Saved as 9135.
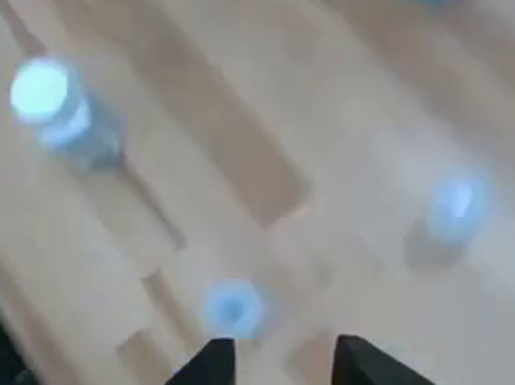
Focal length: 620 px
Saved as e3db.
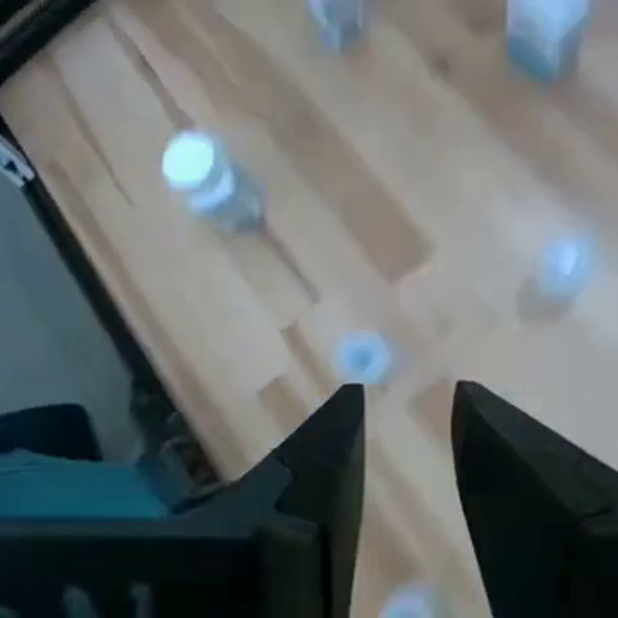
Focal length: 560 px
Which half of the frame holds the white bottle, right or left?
Left
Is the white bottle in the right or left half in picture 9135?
Left
